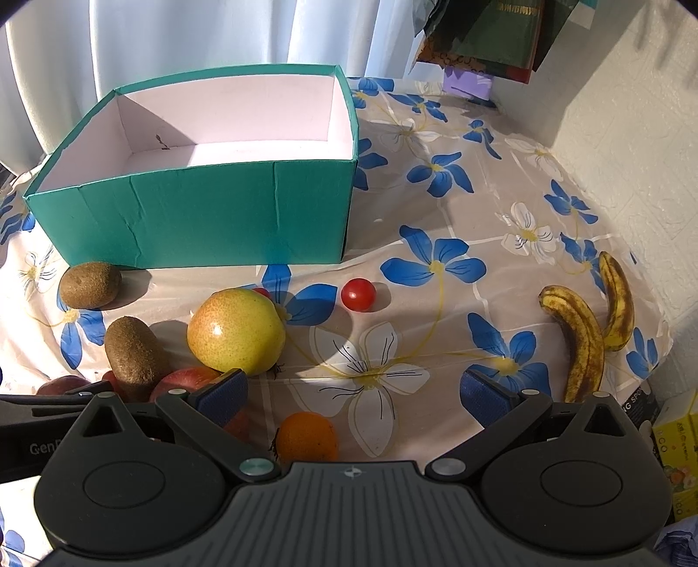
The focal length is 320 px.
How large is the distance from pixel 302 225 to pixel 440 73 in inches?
20.62

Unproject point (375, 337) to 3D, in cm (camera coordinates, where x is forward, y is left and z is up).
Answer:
(24.9, -1.8, -3.4)

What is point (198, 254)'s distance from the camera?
0.815 ft

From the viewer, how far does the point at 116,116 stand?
0.28 m

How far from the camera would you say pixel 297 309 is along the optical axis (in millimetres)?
255

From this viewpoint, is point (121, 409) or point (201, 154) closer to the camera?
point (121, 409)

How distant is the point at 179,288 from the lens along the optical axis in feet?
0.82

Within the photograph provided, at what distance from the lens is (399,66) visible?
534 millimetres

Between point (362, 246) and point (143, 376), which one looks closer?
point (143, 376)

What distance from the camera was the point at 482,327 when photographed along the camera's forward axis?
266 mm

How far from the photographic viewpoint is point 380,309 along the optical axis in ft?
0.86

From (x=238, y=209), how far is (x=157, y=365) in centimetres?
12.0

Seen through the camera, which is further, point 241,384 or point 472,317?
point 472,317

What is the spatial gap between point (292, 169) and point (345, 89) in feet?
0.46

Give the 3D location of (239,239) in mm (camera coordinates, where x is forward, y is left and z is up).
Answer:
(240, 88, 42)

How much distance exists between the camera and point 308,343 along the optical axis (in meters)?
0.24

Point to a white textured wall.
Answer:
[628, 144]

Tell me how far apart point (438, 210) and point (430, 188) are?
0.03 metres
